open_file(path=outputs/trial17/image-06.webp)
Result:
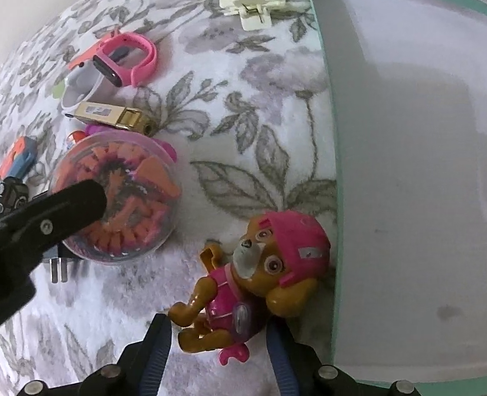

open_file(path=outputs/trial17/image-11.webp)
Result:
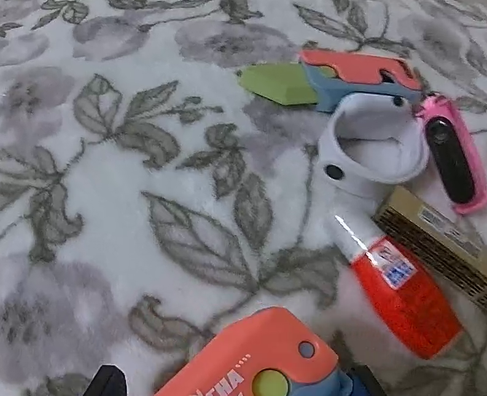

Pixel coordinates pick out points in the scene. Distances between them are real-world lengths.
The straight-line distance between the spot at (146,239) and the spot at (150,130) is 2.4 in.
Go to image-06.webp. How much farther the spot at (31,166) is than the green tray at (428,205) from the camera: 4.1 in.
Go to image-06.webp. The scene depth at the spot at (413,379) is 3.6 in.
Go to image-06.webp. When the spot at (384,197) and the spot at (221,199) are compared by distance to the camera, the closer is the spot at (384,197).
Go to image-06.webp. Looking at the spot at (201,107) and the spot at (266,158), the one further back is the spot at (201,107).
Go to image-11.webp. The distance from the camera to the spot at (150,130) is 7.4 in.
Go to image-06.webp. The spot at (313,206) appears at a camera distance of 5.3 in.
